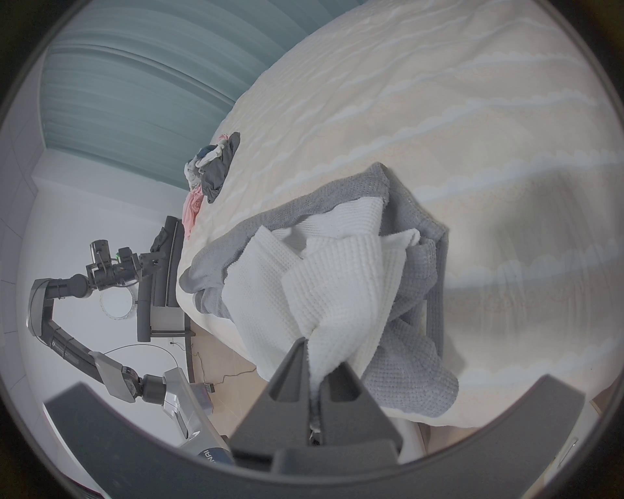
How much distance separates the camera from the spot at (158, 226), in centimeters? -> Roughly 183.0 cm
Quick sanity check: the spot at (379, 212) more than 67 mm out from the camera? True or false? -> True
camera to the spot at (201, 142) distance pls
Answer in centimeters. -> Roughly 142.2 cm
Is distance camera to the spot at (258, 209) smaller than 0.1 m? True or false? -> False
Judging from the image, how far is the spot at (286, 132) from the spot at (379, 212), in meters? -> Roughly 0.297 m
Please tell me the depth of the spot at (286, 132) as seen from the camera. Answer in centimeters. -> Roughly 29.8 cm
